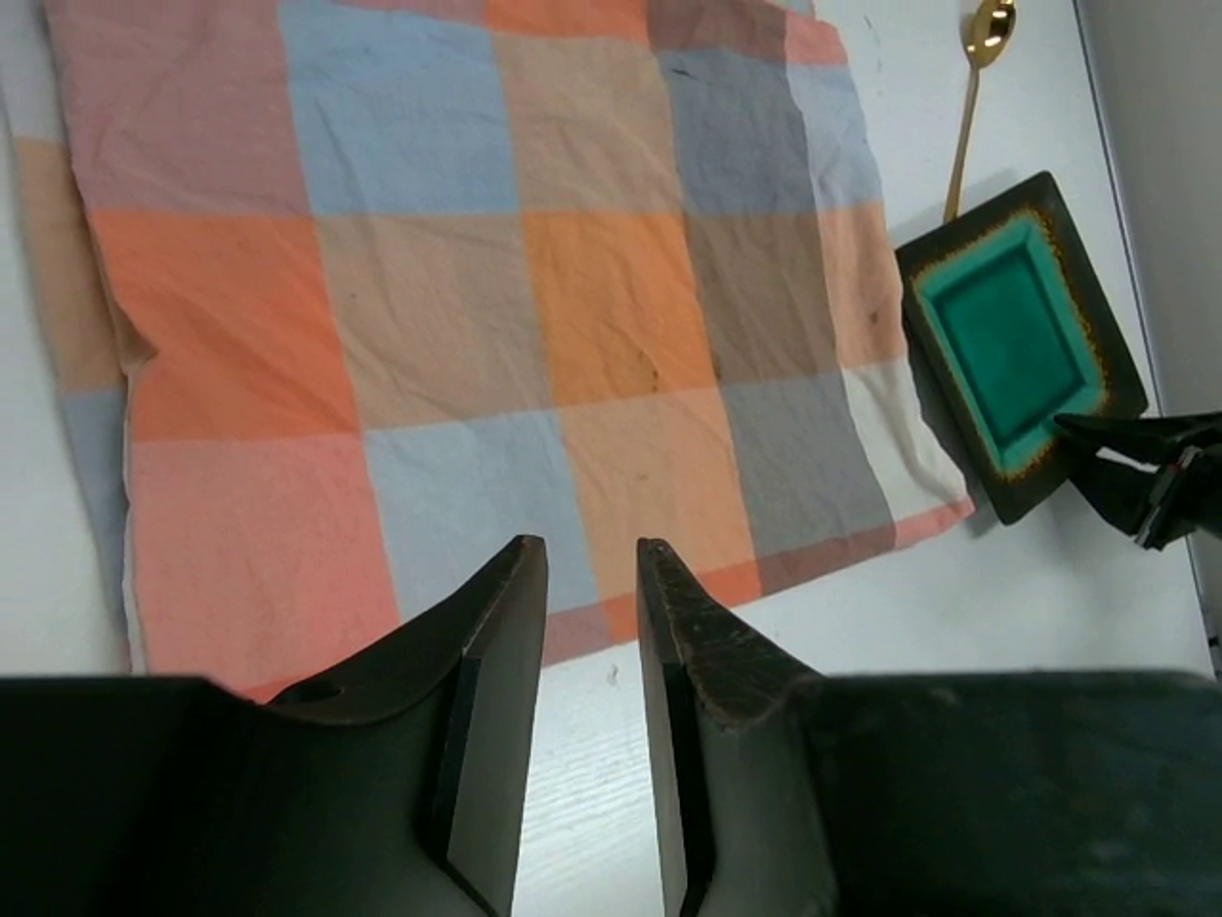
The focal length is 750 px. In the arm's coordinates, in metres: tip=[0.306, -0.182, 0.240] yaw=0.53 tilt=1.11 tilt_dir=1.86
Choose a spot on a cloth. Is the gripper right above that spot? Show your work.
Cloth: at (478, 306)
Going straight down, the gripper lands at: (400, 576)
Offset right in the image ≈ 0.031 m
Offset up in the image ≈ 0.135 m
Image right, in the arm's axes = (cos(yaw), sin(yaw)) = (cos(0.53), sin(0.53)) = (0.863, 0.506)
Image up, in the arm's axes = (-sin(yaw), cos(yaw)) = (-0.506, 0.863)
Move = offset right × image right + offset up × image up = 0.031 × (0.863, 0.506) + 0.135 × (-0.506, 0.863) = (-0.042, 0.132) m
Target = tip + move = (0.306, -0.182) + (-0.042, 0.132) = (0.264, -0.050) m
Distance to move = √((-0.042)² + 0.132²) = 0.139 m
Lined up (within 0.02 m)? 0.139 ≥ 0.02, so no
